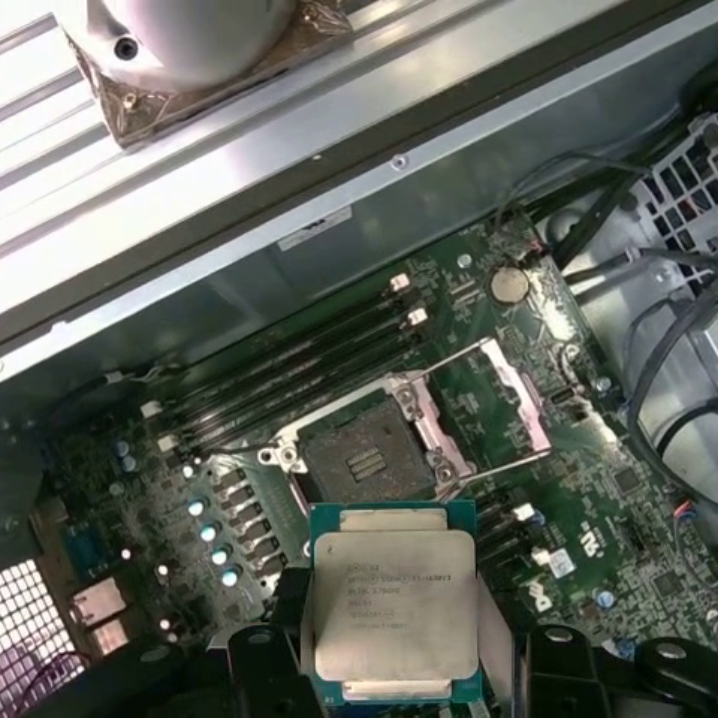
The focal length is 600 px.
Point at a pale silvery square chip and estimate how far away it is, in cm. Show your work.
Position in the image: (395, 591)
Opposite edges: (394, 531), (396, 679)
Size in the image = √((396 − 394)² + (679 − 531)²) = 148 px
Physical size ≈ 3.7 cm
Distance = focal length × physical size ÷ size in the image = 600 × 3.7 ÷ 148 = 15.0 cm
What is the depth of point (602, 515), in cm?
31.8
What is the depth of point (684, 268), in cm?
32.7
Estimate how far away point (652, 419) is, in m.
0.333
